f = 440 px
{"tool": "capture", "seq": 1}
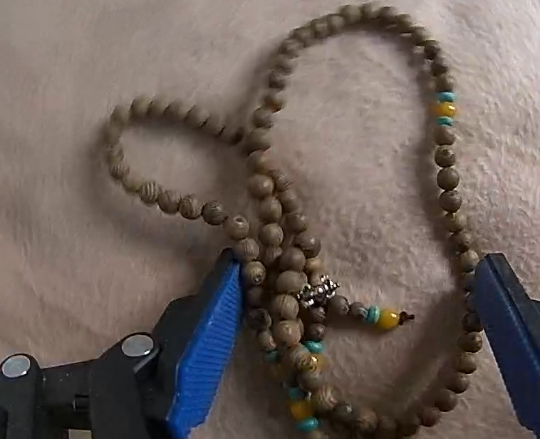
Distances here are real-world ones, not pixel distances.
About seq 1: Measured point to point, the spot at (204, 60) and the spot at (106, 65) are 0.042 metres apart.
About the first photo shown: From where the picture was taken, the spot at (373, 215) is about 0.137 metres away.
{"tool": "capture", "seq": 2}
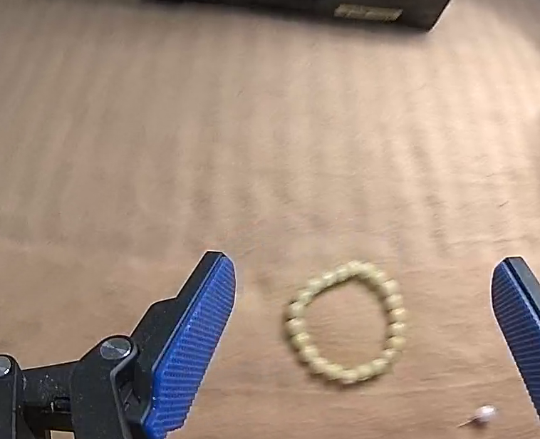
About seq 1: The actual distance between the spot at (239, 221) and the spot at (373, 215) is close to 0.042 metres.
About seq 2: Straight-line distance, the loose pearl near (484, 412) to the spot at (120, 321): 0.181 metres.
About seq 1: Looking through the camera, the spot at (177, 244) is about 0.143 metres away.
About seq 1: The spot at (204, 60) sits 0.155 metres from the camera.
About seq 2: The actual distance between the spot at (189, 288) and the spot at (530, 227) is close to 0.213 metres.
